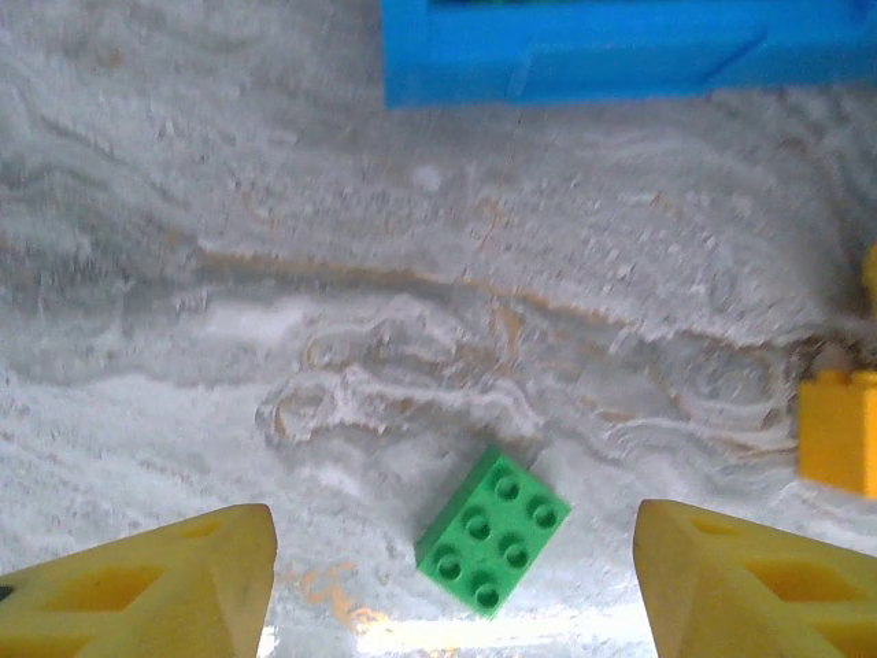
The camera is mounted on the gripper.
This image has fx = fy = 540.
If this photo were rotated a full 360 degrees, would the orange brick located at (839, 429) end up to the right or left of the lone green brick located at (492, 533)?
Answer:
right
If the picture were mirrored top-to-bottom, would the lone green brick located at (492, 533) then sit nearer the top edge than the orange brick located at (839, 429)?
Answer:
yes
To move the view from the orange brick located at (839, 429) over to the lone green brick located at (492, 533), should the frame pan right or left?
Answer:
left
